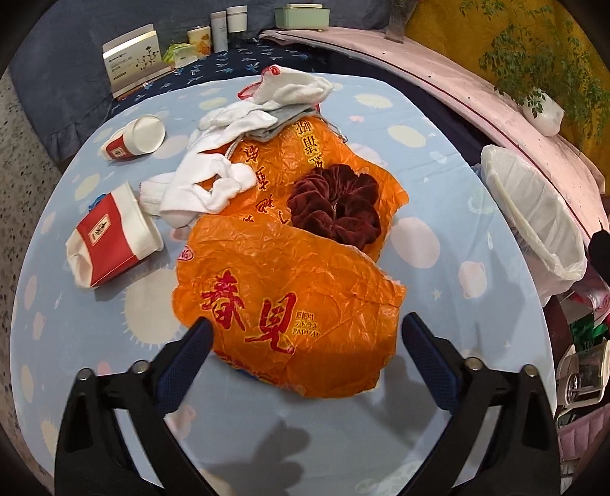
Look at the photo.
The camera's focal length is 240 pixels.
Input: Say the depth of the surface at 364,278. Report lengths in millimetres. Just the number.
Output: 113
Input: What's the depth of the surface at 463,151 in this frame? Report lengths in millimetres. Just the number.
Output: 497
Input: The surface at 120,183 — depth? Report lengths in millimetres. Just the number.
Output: 209
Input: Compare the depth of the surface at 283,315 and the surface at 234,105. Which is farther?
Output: surface at 234,105
